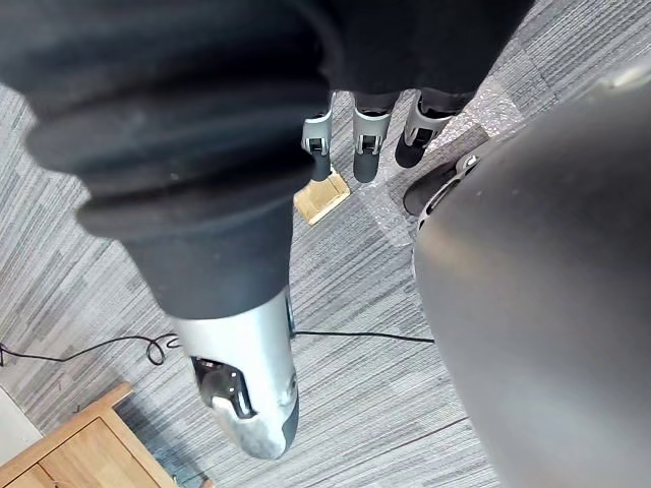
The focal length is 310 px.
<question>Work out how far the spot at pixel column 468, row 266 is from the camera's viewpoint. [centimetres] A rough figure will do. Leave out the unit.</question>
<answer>7</answer>
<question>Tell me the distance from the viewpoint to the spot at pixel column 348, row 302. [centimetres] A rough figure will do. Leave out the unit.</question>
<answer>64</answer>
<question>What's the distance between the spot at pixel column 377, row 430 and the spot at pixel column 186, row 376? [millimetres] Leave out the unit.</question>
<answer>494</answer>
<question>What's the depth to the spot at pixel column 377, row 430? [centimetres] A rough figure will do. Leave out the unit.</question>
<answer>68</answer>
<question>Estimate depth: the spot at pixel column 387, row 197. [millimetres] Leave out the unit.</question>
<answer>579</answer>
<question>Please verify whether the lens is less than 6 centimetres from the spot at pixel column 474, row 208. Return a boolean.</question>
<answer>False</answer>
